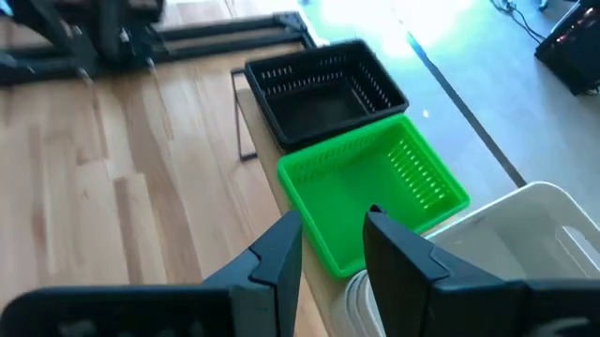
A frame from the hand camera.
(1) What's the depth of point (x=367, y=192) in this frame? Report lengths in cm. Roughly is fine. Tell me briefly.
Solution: The distance from the camera to point (x=367, y=192) is 34 centimetres.
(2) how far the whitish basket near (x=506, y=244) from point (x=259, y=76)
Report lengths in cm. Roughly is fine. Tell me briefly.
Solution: The estimated distance from point (x=259, y=76) to the whitish basket near (x=506, y=244) is 31 centimetres.
